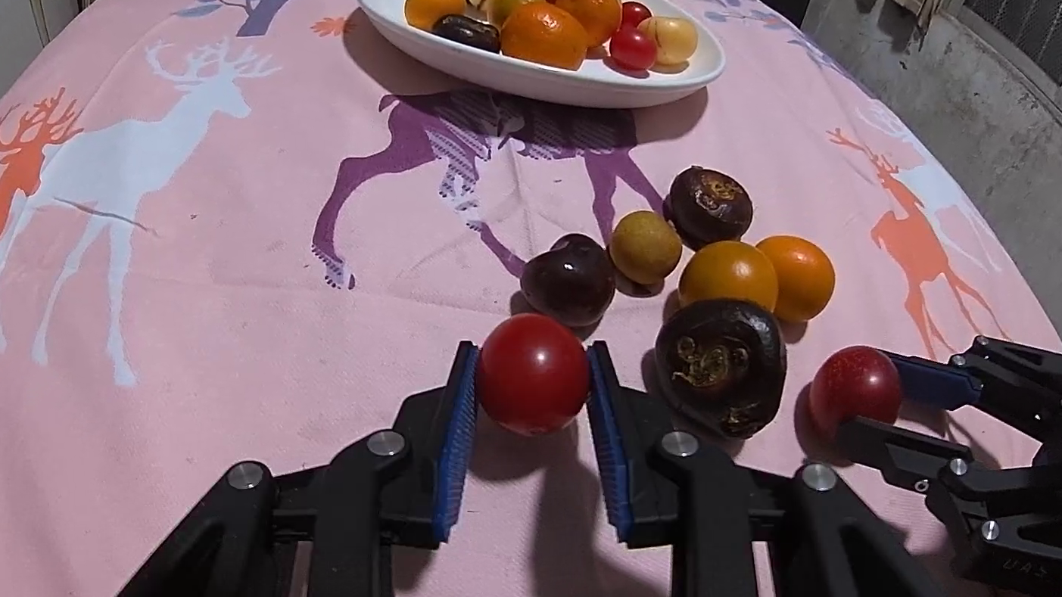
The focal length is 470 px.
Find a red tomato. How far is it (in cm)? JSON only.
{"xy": [534, 384], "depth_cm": 10.3}
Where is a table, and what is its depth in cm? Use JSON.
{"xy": [235, 274], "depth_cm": 14.1}
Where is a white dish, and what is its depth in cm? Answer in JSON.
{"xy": [462, 58], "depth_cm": 20.4}
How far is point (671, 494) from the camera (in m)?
0.068
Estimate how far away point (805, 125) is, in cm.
31.2
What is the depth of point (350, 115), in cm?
21.1
